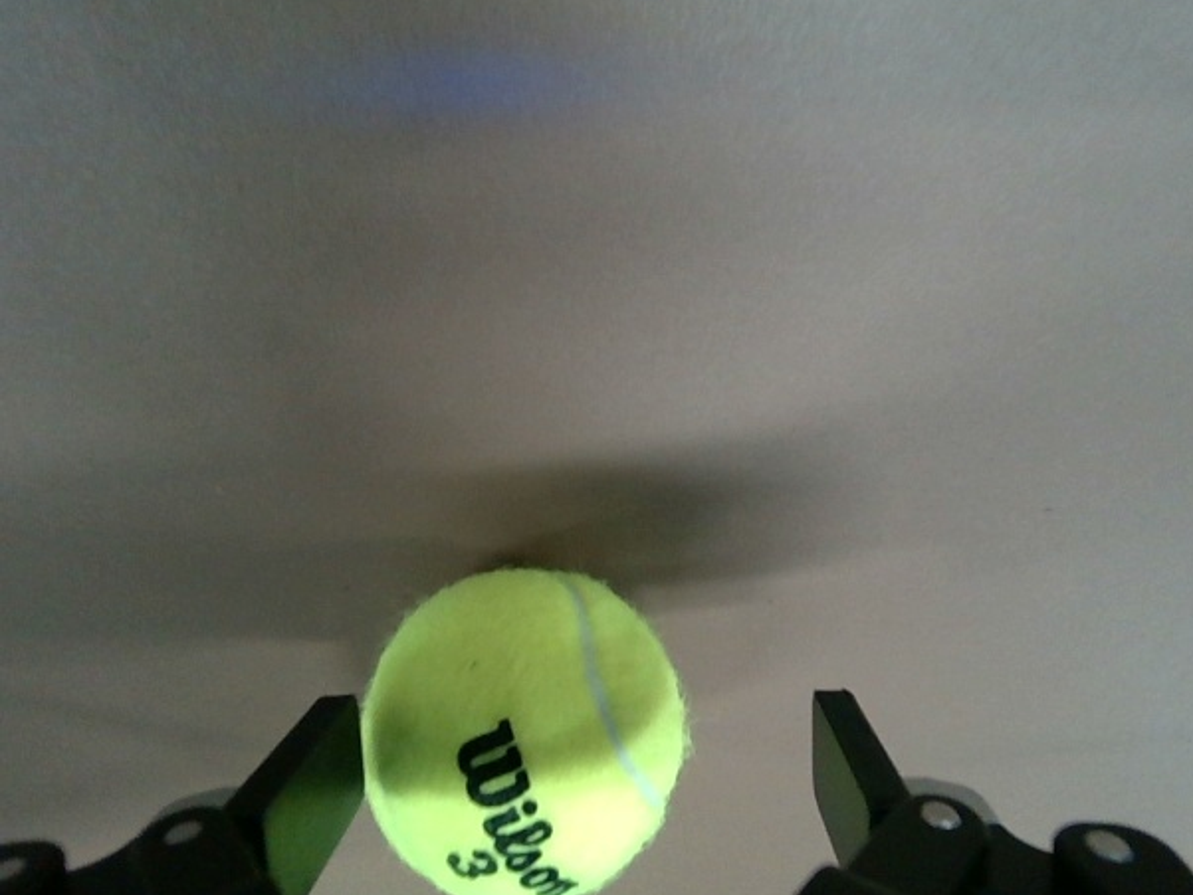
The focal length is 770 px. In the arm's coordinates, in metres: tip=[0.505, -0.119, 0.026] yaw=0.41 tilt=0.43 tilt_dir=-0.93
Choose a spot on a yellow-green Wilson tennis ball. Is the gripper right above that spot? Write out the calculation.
Yellow-green Wilson tennis ball: pixel (526, 733)
Spot straight below the gripper: (588, 707)
Offset right in the picture ≈ -0.011 m
Offset up in the picture ≈ 0.019 m (measured parallel to the ground, though from here the point appears below the landing spot)
Picture right, in the arm's axes = (cos(yaw), sin(yaw)) = (cos(0.41), sin(0.41)) = (0.917, 0.399)
Picture up, in the arm's axes = (-sin(yaw), cos(yaw)) = (-0.399, 0.917)
Move = offset right × picture right + offset up × picture up = -0.011 × (0.917, 0.399) + 0.019 × (-0.399, 0.917) = (-0.018, 0.013) m
Goal = tip + move = (0.505, -0.119) + (-0.018, 0.013) = (0.487, -0.106) m
Distance to move = √((-0.018)² + 0.013²) = 0.022 m
Lined up (within 0.02 m)? 0.022 ≥ 0.02, so no
